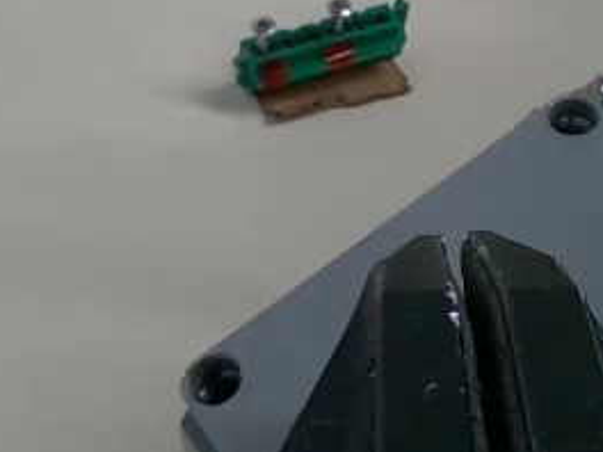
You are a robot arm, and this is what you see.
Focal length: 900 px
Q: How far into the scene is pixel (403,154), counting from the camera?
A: The camera is 23.3 centimeters from pixel (403,154).
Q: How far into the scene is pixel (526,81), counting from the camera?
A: The camera is 25.4 centimeters from pixel (526,81).
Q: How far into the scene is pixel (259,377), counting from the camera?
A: The camera is 12.1 centimeters from pixel (259,377).
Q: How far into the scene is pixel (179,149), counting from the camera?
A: The camera is 22.4 centimeters from pixel (179,149).
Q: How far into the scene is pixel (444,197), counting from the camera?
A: The camera is 13.4 centimeters from pixel (444,197).
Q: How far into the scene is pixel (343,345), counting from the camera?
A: The camera is 7.5 centimeters from pixel (343,345).
